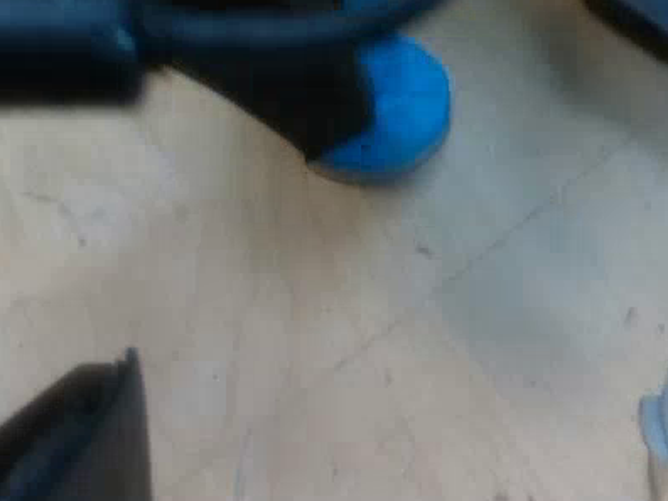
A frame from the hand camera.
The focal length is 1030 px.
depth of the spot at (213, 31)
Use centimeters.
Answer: 16.4 centimeters or so.
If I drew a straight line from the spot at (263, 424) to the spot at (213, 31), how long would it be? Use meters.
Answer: It's about 0.128 meters.
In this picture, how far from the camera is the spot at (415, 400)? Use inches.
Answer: It's 10.3 inches away.
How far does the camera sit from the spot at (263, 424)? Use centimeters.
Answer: Roughly 26.6 centimeters.
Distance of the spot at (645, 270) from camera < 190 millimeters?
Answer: no
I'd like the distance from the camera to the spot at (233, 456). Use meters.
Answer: 0.263 meters from the camera.
